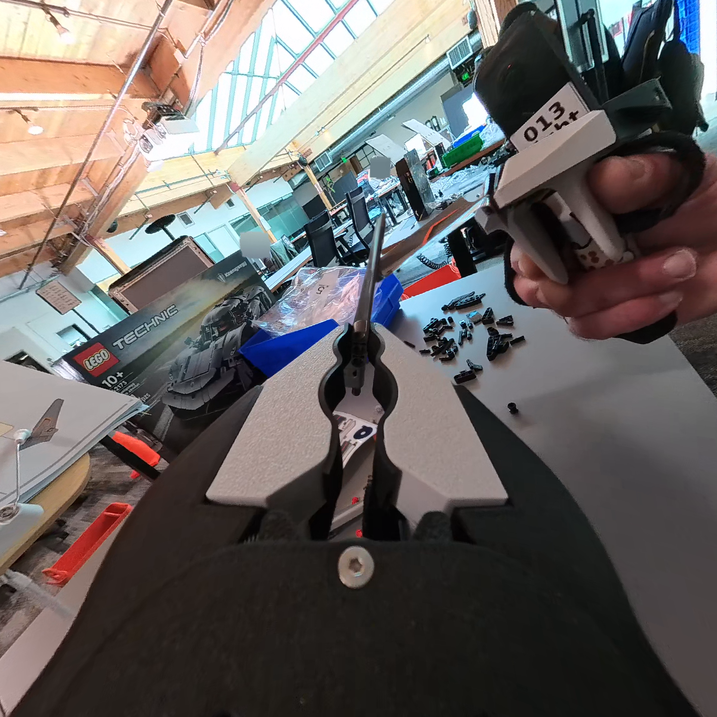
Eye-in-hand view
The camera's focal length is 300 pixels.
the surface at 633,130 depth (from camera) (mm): 128
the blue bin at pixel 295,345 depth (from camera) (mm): 529
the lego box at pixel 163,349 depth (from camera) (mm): 525
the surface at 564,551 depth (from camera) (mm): 55
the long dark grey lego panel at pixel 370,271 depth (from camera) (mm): 129
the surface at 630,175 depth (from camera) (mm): 123
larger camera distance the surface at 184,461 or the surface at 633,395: surface at 633,395
